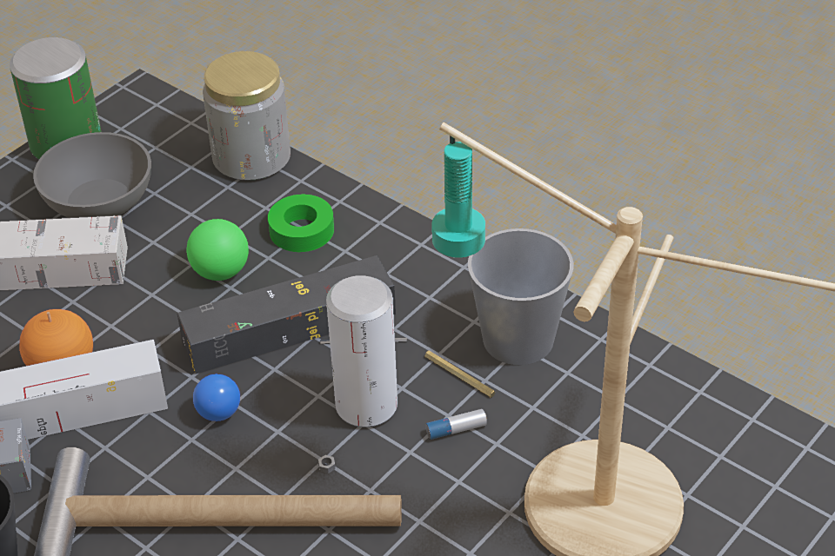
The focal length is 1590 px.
**depth of the hammer located at (192, 508)
Round it. Answer in a sentence.**
The range from the camera to the hammer located at (192, 508) is 1.3 m.

**When you look at this photo, can you tell me which of the two, the point at (726, 250) or the can located at (53, 92), is positioned farther away from the camera that took it? Answer in a sentence.**
Out of the point at (726, 250) and the can located at (53, 92), the one further from the camera is the point at (726, 250).

**How far from the camera would you say the ball located at (216, 397) is? Round it. Answer in a sentence.**
The depth of the ball located at (216, 397) is 1.3 m.

**Distance from camera to the point at (358, 392): does it exceed 3 m?**
no

**Would you say the point at (183, 285) or the point at (625, 56) is farther from the camera? Answer in a sentence.**
Of the point at (183, 285) and the point at (625, 56), the more distant from the viewpoint is the point at (625, 56).

**What's the spatial distance between the can located at (53, 92) and the hammer located at (192, 508)? Round it. Answer in a sentence.**
Taking depth into account, the can located at (53, 92) and the hammer located at (192, 508) are 0.5 m apart.

